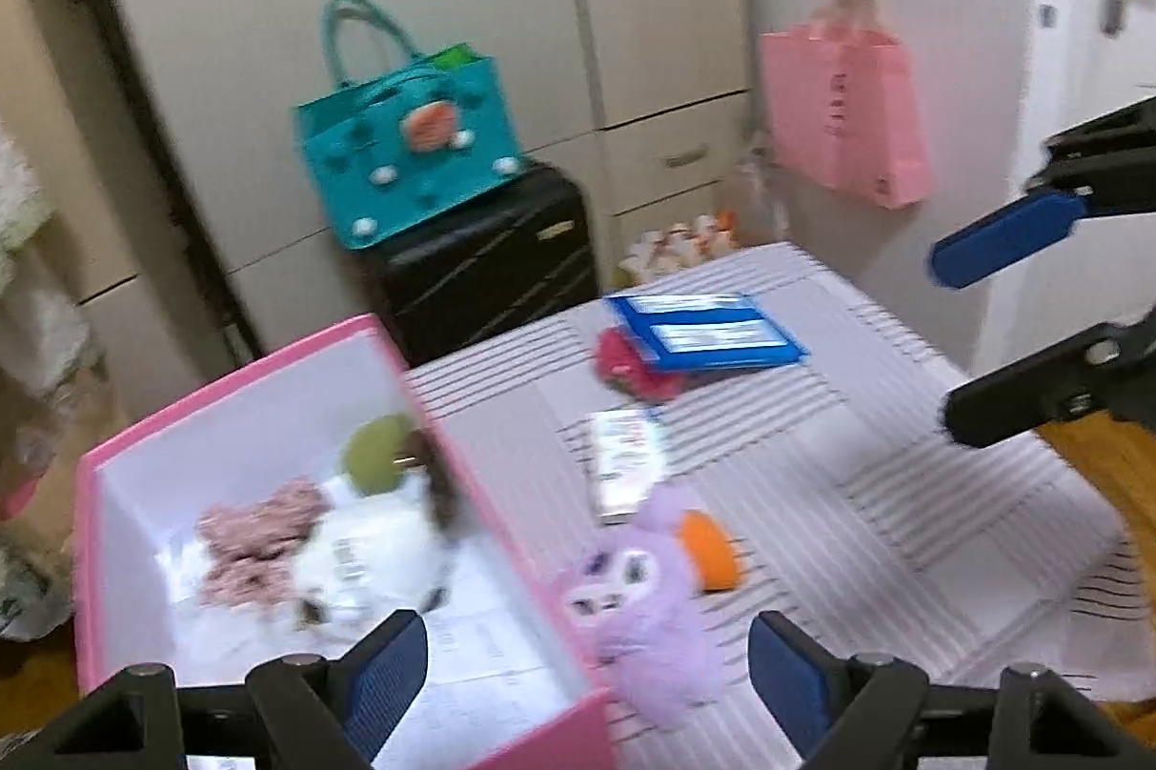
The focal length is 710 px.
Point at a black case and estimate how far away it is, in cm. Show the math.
Location: (506, 258)
Opposite edges: (372, 304), (588, 221)
Span in the image = sqrt((588 - 372)^2 + (304 - 221)^2) = 231 px
Physical span: about 35.3 cm
Depth = focal length * physical span / span in the image = 710 * 35.3 / 231 = 108.5 cm
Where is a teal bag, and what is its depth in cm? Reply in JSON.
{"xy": [400, 147], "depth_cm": 89.0}
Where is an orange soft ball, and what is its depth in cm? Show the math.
Location: (713, 555)
Opposite edges: (692, 510), (727, 590)
Span in the image = sqrt((727 - 692)^2 + (590 - 510)^2) = 87 px
Physical span: about 4.6 cm
Depth = focal length * physical span / span in the image = 710 * 4.6 / 87 = 37.5 cm
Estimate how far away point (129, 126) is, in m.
1.007
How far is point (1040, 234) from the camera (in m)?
0.189
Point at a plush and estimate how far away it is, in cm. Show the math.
Location: (628, 594)
Opposite edges: (610, 528), (712, 698)
Span in the image = sqrt((712 - 610)^2 + (698 - 528)^2) = 198 px
Physical span: about 9.8 cm
Depth = focal length * physical span / span in the image = 710 * 9.8 / 198 = 35.1 cm
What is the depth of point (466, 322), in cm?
106.1
